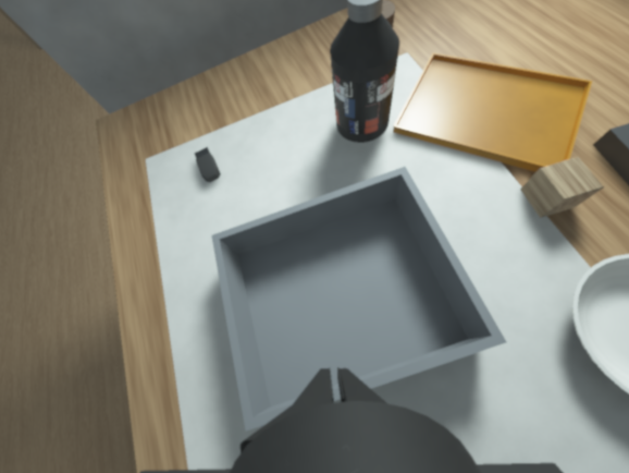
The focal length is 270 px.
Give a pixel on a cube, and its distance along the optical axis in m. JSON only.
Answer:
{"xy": [560, 186], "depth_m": 0.252}

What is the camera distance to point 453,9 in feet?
1.40

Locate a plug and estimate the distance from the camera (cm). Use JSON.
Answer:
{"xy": [207, 165], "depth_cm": 35.5}

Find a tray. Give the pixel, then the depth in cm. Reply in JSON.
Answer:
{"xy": [345, 294], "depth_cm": 27.3}

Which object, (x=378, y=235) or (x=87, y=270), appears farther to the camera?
(x=87, y=270)

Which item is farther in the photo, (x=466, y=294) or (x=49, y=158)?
(x=49, y=158)

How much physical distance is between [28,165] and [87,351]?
1.18 metres

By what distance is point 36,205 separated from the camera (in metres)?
1.36

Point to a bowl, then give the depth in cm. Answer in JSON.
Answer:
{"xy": [623, 322], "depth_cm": 23.0}

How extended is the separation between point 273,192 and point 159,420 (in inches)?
10.31

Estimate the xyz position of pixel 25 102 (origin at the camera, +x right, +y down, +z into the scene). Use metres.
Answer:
(-1.811, -0.833, 1.730)

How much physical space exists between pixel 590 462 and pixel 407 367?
0.504 feet

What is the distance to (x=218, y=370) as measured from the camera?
0.26 meters

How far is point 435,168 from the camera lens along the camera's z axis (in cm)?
32.0

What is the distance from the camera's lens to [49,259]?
121.5 centimetres

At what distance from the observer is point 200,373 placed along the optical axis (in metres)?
0.27

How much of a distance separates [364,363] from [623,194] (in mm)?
307

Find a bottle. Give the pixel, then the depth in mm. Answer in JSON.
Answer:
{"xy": [364, 67], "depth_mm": 262}

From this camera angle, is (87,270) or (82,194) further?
(82,194)

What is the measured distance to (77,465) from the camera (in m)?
0.87

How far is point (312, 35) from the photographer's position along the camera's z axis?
0.45 metres

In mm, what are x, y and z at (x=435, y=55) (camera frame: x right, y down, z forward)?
(163, -243, 378)
